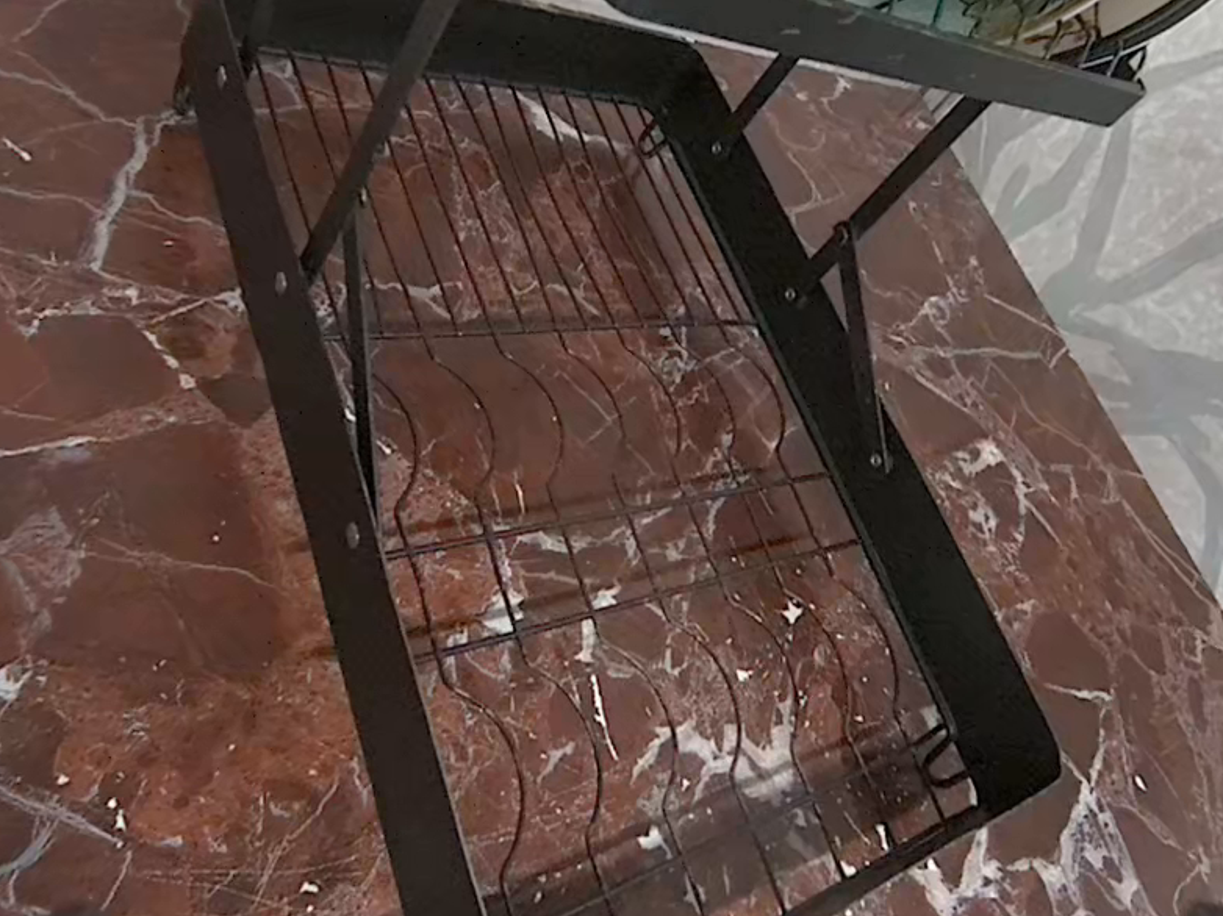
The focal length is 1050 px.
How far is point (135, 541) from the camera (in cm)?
36.1
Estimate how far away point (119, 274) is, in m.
0.412
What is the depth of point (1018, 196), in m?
0.927
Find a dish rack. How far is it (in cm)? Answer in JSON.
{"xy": [685, 680], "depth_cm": 45.7}
